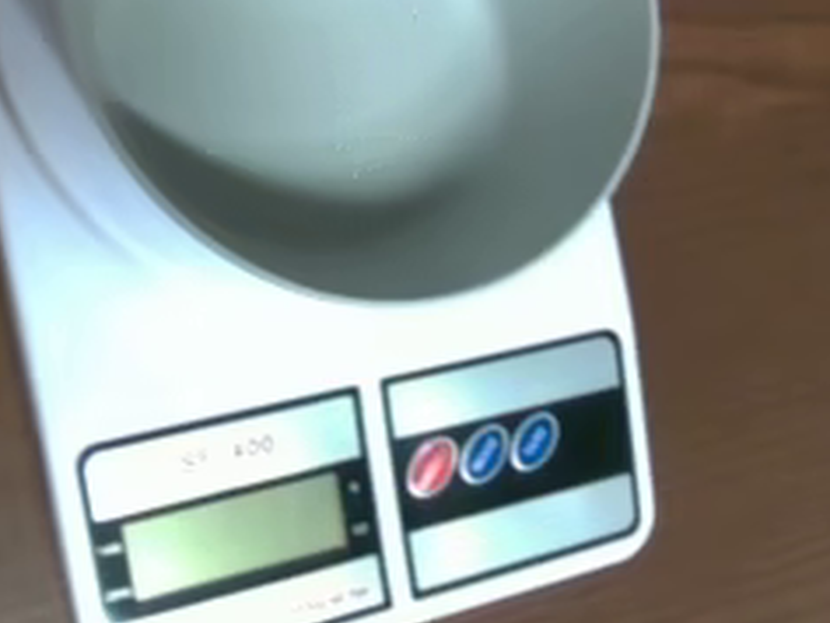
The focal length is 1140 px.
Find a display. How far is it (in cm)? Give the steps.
Location: (204, 544)
Edge pixels: (130, 563), (340, 510)
Apparent span = sqrt((340 - 130)**2 + (563 - 510)**2) = 217 px
Physical span ~ 5.1 cm
Depth = focal length * physical span / apparent span = 1140 * 5.1 / 217 = 26.8 cm
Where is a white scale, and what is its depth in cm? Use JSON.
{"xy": [344, 463], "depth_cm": 27.1}
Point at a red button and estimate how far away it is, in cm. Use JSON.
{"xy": [432, 470], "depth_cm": 27.9}
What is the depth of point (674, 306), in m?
0.327
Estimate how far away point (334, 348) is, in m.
0.268
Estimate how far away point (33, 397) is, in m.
0.247
